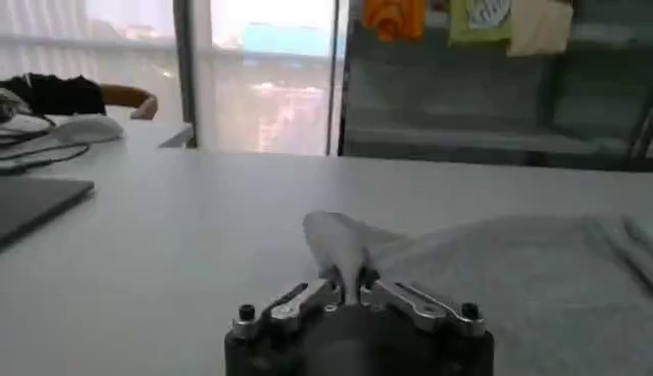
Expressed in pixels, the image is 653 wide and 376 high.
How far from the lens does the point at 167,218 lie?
1.126 ft

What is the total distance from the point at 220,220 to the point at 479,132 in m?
1.093

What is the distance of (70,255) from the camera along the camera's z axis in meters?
0.273

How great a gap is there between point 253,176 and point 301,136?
4.110 feet

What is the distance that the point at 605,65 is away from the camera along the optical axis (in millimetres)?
1171

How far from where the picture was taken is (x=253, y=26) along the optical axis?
1524mm

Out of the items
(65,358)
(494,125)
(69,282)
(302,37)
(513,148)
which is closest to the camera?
(65,358)

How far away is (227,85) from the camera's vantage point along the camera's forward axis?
1622 millimetres

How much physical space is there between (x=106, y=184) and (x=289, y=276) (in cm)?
28.7

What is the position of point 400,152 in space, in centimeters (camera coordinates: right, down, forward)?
(32.2, -17.4, 149.2)

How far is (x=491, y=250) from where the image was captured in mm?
310

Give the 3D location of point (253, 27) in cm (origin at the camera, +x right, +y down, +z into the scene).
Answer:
(-33.7, -75.1, 152.6)

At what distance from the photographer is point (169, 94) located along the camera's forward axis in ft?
5.432

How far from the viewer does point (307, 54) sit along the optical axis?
1557 millimetres

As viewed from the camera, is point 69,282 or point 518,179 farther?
point 518,179

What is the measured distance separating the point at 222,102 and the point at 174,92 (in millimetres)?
243

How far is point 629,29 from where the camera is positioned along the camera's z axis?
1.058 m

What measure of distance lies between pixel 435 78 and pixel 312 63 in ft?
1.830

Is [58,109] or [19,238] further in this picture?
[58,109]

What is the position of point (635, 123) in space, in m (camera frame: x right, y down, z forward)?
(0.973, -0.218, 1.058)

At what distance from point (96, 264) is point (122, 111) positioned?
1.592 meters

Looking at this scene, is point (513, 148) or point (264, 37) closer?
point (513, 148)

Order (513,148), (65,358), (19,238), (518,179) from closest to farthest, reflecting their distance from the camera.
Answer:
(65,358)
(19,238)
(518,179)
(513,148)
